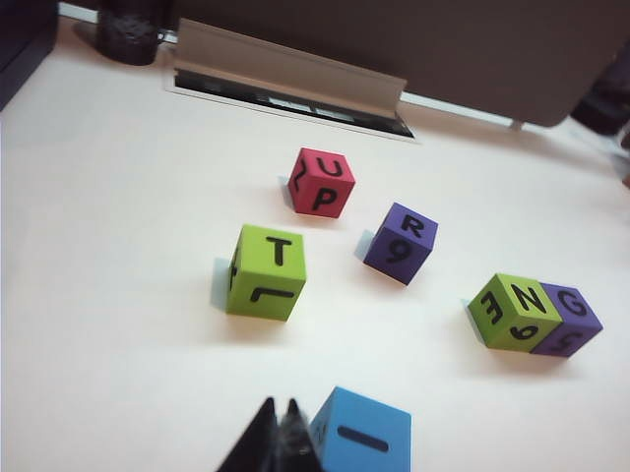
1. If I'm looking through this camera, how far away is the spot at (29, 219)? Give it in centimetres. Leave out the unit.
34.7
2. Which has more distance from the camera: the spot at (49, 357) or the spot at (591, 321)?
spot at (591, 321)
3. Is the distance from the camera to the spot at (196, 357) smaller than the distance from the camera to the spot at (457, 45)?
yes
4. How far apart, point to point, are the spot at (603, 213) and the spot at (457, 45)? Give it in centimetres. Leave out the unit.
38.1
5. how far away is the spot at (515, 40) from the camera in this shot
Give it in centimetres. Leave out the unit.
78.4
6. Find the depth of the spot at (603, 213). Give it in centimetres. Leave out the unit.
76.7
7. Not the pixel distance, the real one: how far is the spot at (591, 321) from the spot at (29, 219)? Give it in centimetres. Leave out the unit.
49.1
